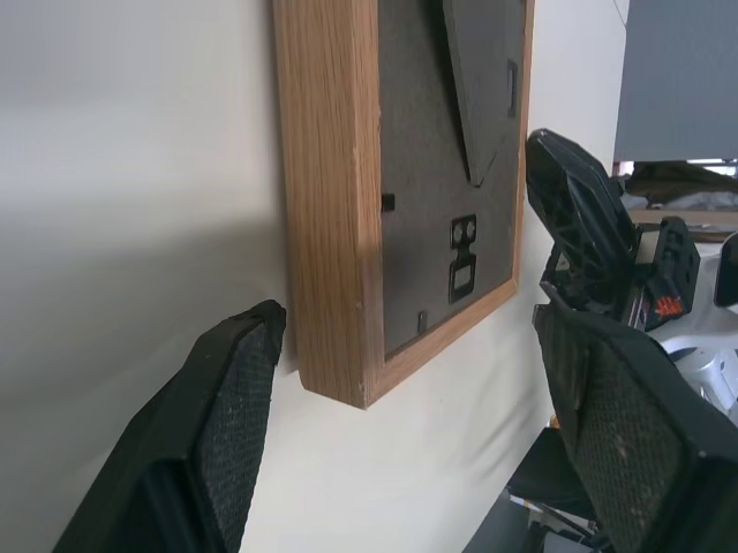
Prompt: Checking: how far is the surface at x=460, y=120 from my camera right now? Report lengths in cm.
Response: 12.6

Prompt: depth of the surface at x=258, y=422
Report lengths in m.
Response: 0.082

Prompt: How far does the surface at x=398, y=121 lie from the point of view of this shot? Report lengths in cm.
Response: 10.1

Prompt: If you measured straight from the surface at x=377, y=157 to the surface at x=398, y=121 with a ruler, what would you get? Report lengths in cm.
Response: 1.2

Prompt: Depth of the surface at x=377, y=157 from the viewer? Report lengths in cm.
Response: 9.7

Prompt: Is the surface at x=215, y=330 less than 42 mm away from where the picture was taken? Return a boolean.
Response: False

